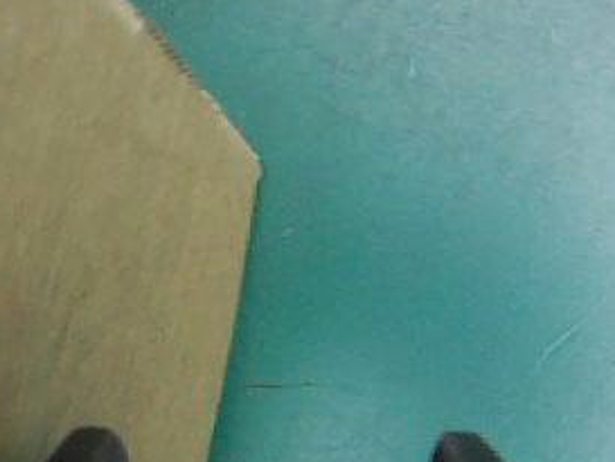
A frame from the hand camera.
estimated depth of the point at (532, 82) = 24.3 cm
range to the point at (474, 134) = 24.5 cm
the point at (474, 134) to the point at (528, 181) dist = 1.6 cm
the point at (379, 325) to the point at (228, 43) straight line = 7.2 cm
